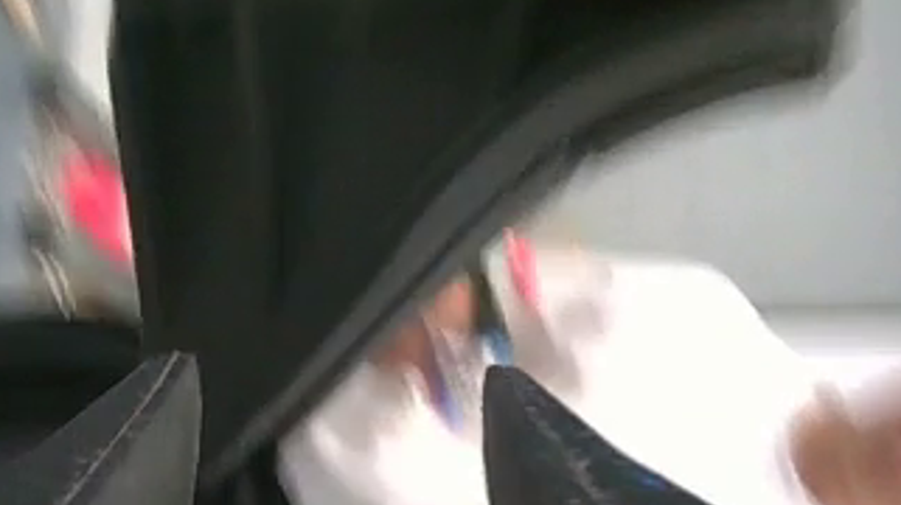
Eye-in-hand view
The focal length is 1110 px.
(1) How far does the arm still need to advance before the fingertips are even with the lid near (352, 91)? No need to be exact. Tell me briefly.
Solution: Looking down the gripper's axis, the fingertips are behind the lid near (352, 91) by 0.03 m.
(2) hand lined up w/ the lid near (352, 91) to within 0.01 m? Yes or no?
Solution: No
